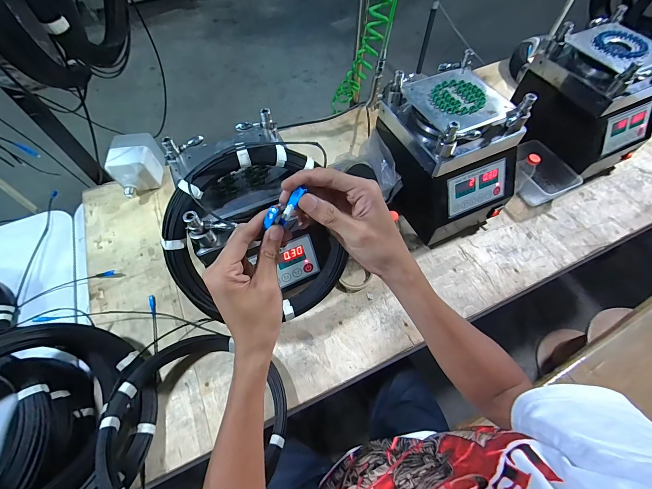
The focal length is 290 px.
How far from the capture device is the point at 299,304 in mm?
530

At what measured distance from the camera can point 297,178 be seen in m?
0.265

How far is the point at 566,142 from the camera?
2.698ft

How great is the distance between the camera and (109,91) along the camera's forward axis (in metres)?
2.066

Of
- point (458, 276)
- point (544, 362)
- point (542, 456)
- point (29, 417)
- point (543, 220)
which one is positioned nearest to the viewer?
point (542, 456)

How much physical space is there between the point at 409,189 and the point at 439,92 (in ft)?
0.670

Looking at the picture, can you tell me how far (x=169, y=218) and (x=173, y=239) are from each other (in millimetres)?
31

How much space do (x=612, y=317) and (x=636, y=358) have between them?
422mm

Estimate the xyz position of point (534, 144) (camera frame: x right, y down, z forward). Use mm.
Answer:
(555, -268, 782)

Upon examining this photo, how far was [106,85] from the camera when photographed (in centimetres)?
202.9

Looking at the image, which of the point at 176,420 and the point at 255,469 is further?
the point at 176,420

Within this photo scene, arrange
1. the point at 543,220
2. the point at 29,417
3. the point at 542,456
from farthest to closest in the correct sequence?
1. the point at 543,220
2. the point at 29,417
3. the point at 542,456

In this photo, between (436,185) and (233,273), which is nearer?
(233,273)

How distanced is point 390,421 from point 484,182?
0.534 m

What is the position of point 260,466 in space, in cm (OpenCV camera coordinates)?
(-7.1, 24.1, 31.8)

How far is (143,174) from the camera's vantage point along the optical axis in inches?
30.19

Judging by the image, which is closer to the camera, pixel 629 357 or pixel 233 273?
pixel 233 273

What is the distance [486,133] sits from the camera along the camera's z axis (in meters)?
0.582

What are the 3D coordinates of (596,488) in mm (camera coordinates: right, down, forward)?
(185, 167, 201)

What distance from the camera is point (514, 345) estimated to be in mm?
1297

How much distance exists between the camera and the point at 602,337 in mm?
797

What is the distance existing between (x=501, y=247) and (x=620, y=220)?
1.079ft

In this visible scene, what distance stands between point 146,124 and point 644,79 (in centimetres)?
281.9
